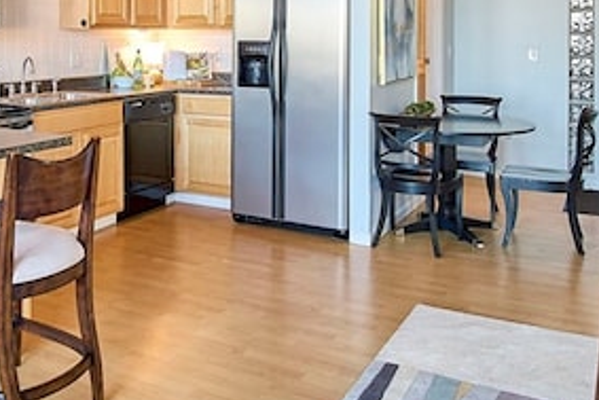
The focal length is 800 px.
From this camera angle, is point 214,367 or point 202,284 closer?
point 214,367

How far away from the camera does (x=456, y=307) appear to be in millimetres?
3991

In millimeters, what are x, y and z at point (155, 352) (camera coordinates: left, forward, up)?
(598, 3281, -629)

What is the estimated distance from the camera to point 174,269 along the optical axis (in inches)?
177

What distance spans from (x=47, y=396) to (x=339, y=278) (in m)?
2.09

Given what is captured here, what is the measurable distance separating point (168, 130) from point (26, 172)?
12.1 ft

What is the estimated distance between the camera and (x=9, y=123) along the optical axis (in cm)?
447

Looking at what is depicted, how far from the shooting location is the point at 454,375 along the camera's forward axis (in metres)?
3.17

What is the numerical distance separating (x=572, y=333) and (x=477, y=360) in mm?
615

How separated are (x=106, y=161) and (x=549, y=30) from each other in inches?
163

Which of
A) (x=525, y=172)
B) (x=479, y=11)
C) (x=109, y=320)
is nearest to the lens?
(x=109, y=320)

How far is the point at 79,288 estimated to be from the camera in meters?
2.70

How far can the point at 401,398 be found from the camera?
2940 millimetres

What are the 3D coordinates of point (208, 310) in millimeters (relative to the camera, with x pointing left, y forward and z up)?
(443, 3840, -528)

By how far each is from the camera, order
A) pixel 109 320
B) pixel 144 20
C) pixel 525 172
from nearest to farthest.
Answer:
pixel 109 320 → pixel 525 172 → pixel 144 20

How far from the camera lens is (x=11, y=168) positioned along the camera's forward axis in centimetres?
231

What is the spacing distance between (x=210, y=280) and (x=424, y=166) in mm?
1965

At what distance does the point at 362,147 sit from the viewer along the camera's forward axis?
523cm

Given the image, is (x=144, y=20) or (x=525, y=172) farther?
(x=144, y=20)

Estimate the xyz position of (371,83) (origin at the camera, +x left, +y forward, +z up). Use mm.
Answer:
(-451, 5198, 750)

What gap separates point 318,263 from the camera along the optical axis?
15.6ft

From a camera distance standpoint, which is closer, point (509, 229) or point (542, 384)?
point (542, 384)

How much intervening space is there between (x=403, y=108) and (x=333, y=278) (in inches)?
71.3
